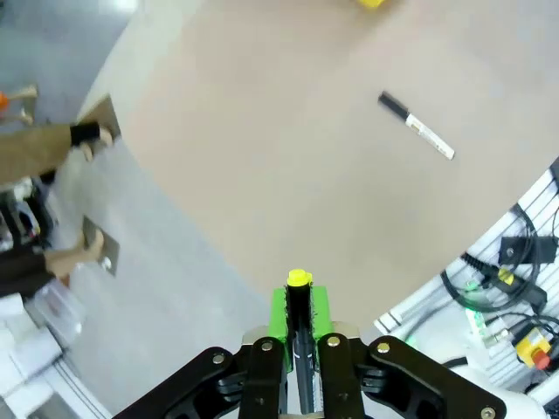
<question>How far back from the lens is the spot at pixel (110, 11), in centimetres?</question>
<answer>Estimated at 141.8 centimetres.</answer>
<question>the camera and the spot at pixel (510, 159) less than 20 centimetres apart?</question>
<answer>no</answer>
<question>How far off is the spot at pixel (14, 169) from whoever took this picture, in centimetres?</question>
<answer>114.0 centimetres or so.</answer>
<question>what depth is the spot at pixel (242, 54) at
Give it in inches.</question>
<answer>The spot at pixel (242, 54) sits about 18.0 inches away.</answer>
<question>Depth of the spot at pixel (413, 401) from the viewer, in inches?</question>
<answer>The spot at pixel (413, 401) sits about 3.4 inches away.</answer>
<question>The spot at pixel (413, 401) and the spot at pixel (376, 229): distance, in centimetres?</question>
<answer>About 40.9 centimetres, straight-line.</answer>
